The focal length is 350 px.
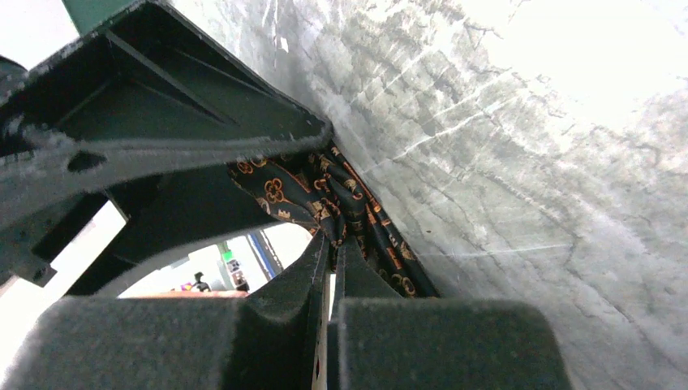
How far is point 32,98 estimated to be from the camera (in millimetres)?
100

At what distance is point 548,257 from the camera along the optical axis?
7.7 centimetres

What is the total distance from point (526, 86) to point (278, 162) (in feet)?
0.329

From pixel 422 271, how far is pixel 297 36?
0.102 meters

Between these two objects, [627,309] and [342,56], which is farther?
[342,56]

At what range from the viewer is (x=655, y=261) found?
0.193ft

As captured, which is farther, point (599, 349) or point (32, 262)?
point (32, 262)

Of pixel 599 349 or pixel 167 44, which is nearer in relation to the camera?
pixel 599 349

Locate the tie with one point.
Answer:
[361,220]

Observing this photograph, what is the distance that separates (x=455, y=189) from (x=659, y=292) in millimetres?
46

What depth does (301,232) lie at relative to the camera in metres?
0.248

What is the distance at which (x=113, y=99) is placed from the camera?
118 millimetres

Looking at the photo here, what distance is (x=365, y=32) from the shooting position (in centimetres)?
10.2

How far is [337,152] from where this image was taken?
143 millimetres

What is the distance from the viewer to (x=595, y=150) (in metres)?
0.060

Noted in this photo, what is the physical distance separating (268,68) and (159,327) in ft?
0.550

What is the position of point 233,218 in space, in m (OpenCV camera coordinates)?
(-0.062, 0.014, 0.187)

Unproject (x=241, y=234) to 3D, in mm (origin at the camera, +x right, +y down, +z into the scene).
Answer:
(-58, 22, 187)
